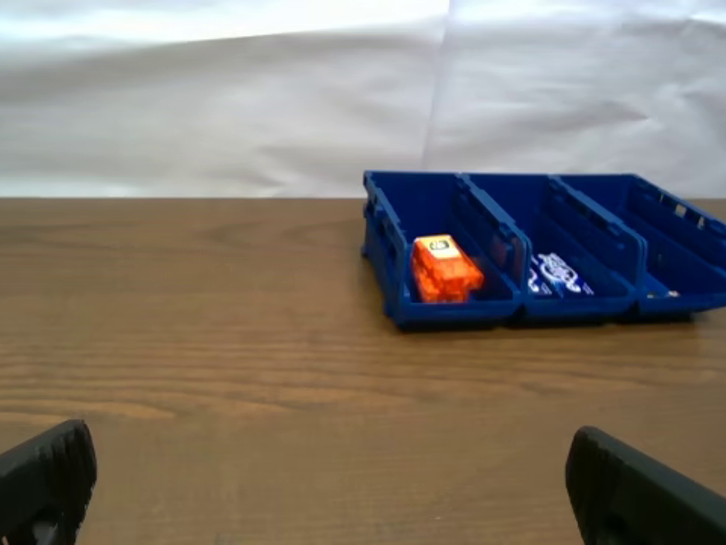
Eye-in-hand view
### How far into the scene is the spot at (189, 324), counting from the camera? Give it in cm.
roughly 38.3 centimetres

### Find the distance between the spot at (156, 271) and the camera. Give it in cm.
roughly 44.5 centimetres

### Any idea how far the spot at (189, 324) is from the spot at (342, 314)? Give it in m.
roughly 0.126 metres

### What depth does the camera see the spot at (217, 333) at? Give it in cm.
roughly 37.8 centimetres

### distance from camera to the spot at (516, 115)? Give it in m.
roughly 0.609 metres

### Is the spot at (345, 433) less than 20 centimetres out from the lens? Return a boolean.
false

